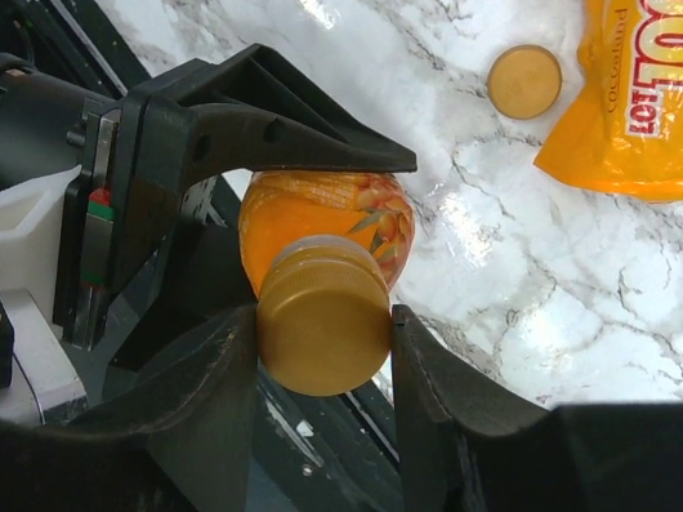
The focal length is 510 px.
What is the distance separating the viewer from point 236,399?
102 millimetres

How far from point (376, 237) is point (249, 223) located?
46mm

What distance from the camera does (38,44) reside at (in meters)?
0.374

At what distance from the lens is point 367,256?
154 mm

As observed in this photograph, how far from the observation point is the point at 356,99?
32.1 centimetres

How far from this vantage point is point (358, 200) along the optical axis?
0.178 meters

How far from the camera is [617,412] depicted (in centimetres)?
3.4

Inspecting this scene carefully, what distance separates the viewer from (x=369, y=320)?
142mm

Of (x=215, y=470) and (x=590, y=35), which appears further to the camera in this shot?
(x=590, y=35)

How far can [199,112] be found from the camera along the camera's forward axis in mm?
121

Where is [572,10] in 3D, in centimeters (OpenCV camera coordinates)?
(12.3, -13.1, 26.4)

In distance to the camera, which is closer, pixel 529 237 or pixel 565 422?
pixel 565 422

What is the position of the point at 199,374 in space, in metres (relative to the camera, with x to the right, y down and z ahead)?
(-0.026, 0.022, 0.094)

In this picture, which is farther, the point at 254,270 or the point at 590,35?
the point at 590,35

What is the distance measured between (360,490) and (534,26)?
395 mm

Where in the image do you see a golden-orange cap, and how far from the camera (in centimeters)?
(321, 314), 13.9 centimeters

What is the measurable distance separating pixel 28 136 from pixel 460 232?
251 mm

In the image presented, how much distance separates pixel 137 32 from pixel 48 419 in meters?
0.328
